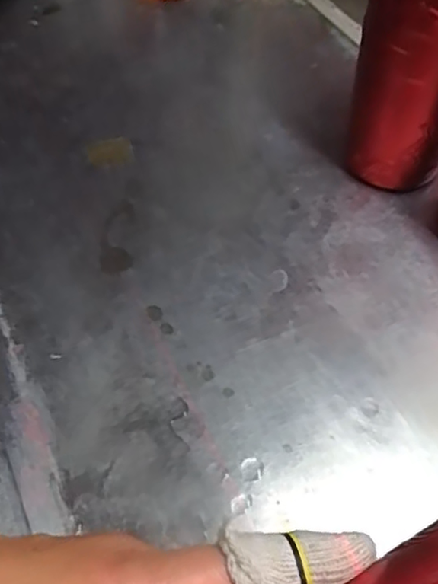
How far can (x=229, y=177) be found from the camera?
0.469 meters

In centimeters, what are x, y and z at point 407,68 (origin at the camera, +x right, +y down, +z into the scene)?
(12.1, -14.4, 38.0)

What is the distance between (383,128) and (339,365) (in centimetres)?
17.4

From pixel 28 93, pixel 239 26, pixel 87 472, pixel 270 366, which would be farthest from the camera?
pixel 239 26

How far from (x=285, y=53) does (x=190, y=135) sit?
146 mm

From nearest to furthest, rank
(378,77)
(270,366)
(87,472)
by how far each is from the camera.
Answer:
(87,472)
(270,366)
(378,77)

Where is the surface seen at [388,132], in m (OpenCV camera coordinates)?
(0.120, -0.112, 0.415)

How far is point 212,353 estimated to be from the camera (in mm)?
370

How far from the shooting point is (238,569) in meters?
0.186

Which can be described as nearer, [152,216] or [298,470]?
[298,470]

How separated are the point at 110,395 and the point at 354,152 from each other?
0.859 ft

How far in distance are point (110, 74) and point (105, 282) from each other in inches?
10.28

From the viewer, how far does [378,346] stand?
1.213 ft

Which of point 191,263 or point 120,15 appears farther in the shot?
point 120,15

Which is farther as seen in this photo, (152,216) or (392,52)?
(152,216)

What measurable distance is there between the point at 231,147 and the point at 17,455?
0.301 metres

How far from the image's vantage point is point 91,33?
61.0 centimetres

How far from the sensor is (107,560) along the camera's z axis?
0.189 m

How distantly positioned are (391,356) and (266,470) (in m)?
0.109

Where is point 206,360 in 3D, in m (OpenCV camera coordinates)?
(-0.008, 0.043, 0.366)

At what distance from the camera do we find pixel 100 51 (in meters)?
0.592

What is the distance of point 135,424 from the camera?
13.41 inches

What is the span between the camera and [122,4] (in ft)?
2.110
